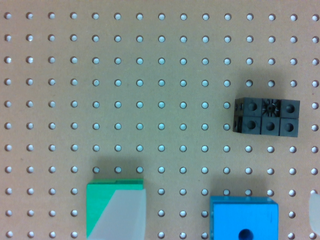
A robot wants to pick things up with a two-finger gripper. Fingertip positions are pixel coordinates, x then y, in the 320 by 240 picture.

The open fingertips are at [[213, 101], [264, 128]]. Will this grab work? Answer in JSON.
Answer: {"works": false, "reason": "finger_hits_object"}

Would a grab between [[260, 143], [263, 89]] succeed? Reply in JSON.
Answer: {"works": true}

